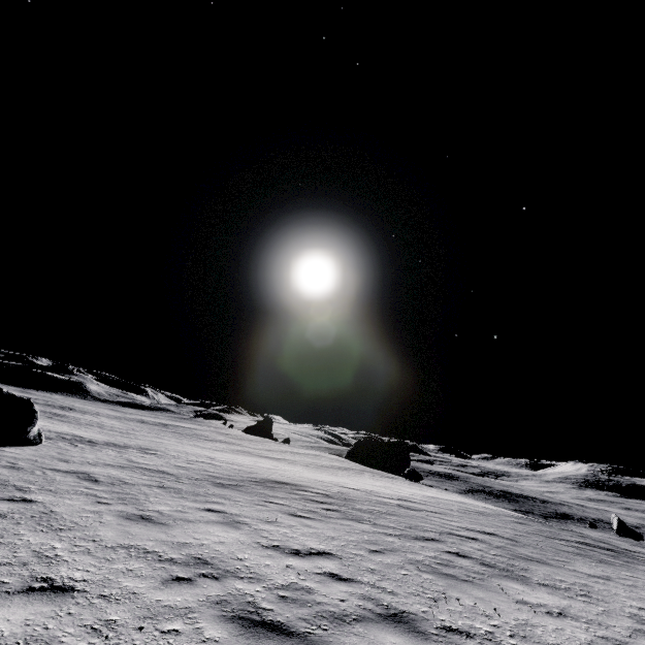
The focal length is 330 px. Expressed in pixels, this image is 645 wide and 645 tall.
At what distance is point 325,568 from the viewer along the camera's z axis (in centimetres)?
537

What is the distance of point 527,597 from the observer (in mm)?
5722

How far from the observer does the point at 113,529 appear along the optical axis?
18.2 feet

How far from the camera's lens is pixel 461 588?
18.0ft

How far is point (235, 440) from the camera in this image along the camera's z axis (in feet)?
182

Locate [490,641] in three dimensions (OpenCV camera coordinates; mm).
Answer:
(2014, 3851, 3968)

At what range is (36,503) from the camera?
6316 millimetres

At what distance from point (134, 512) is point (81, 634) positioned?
14.4 ft

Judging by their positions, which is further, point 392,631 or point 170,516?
point 170,516

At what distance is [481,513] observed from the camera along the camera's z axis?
58.5ft

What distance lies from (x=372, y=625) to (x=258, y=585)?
1513 millimetres

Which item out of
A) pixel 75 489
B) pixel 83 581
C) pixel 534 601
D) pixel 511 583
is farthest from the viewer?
pixel 75 489

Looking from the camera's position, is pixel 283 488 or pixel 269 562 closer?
pixel 269 562

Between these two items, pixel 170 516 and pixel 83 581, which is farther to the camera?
pixel 170 516

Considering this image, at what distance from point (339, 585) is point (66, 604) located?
3336mm

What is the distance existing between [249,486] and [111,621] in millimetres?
10254

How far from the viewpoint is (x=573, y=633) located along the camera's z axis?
458 centimetres

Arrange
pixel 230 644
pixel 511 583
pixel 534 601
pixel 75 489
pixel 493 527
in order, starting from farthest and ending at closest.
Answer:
pixel 493 527 > pixel 75 489 > pixel 511 583 > pixel 534 601 > pixel 230 644

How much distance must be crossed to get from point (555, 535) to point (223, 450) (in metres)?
27.9

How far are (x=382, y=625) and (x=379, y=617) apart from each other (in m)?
0.19

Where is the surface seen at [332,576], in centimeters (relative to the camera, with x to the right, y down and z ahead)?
(16, 395, 509)

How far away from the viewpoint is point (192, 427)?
223ft

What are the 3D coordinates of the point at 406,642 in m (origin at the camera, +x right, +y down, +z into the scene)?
(0.92, 3.54, 3.63)
